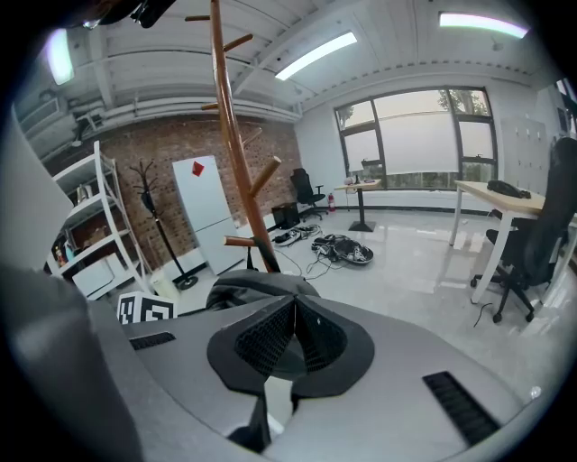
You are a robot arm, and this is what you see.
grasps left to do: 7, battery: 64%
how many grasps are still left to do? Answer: there are 7 grasps left to do.
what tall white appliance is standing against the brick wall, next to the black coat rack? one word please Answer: fridge
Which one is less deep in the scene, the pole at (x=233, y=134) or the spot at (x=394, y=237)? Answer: pole at (x=233, y=134)
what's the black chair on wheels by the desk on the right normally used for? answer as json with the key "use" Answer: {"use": "sitting at a desk"}
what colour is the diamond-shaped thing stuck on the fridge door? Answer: red
